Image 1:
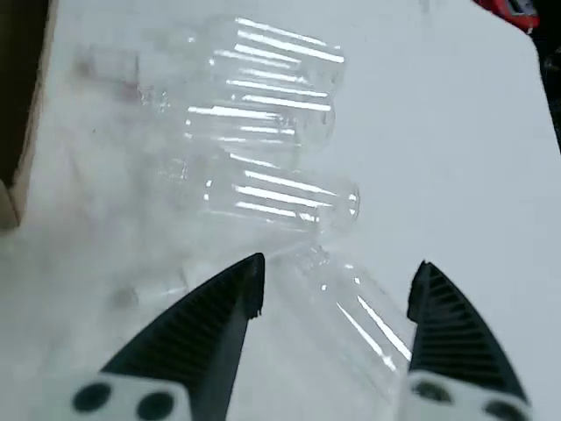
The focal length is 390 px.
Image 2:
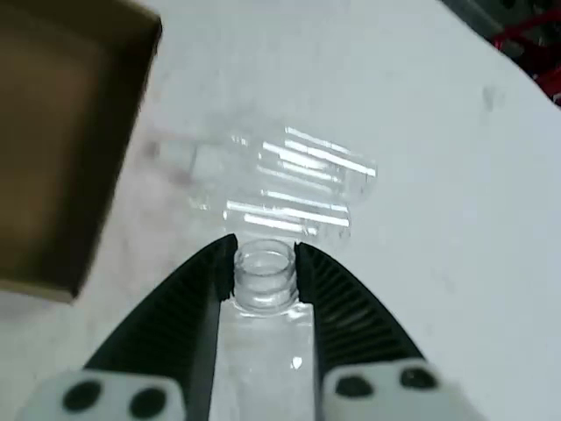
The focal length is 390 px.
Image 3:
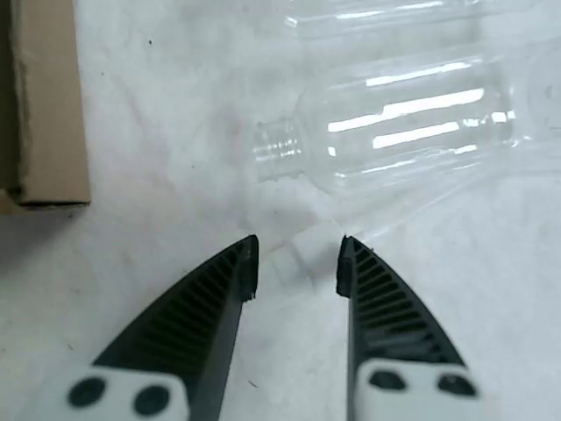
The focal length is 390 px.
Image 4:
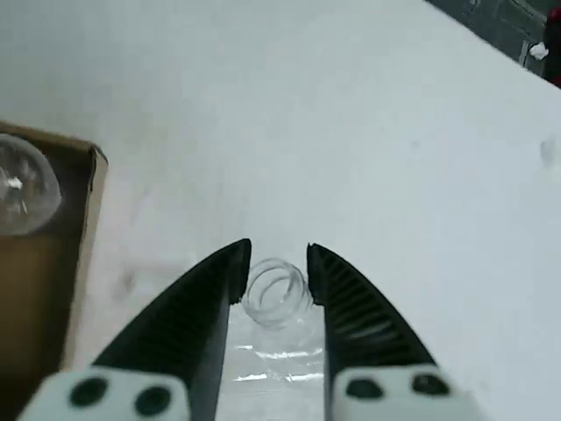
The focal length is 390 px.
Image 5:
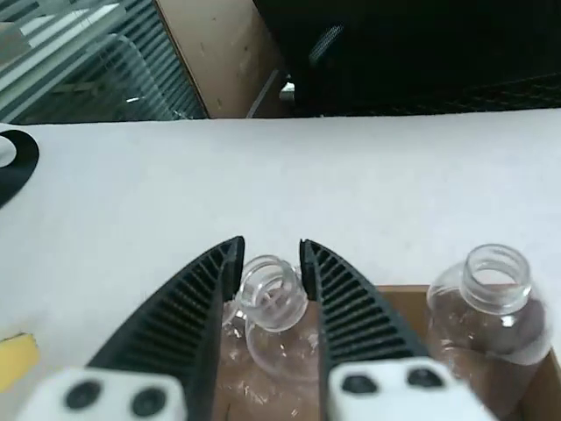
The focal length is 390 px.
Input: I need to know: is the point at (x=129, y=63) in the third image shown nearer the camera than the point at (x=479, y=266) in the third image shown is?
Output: yes
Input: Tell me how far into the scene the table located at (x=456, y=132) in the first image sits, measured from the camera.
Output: 38.7 cm
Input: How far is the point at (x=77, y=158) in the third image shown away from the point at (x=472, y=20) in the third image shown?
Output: 16.6 cm
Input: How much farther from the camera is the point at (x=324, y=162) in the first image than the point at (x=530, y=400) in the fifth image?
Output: 9.3 cm
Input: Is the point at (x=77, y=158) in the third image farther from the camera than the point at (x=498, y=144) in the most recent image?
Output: no
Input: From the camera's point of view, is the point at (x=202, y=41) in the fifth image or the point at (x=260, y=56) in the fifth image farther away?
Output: the point at (x=260, y=56) in the fifth image
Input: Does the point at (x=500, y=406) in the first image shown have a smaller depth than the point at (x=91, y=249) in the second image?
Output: yes
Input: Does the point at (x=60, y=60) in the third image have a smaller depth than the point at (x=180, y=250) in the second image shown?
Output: yes
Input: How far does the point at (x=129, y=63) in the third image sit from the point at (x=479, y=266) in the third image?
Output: 15.9 cm
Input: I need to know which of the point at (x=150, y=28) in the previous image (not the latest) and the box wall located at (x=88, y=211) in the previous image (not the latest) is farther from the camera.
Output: the point at (x=150, y=28) in the previous image (not the latest)
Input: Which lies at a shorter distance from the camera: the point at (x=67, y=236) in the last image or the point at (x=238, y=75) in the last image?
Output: the point at (x=67, y=236) in the last image
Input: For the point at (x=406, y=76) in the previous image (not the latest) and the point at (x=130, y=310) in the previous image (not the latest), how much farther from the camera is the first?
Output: 7.1 cm
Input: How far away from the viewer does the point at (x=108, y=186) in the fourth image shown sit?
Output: 24.1 cm
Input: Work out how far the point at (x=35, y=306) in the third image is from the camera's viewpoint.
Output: 13.6 cm
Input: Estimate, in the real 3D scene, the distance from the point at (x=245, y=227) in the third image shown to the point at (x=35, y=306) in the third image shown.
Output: 7.6 cm
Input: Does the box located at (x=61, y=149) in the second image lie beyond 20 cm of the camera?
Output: yes
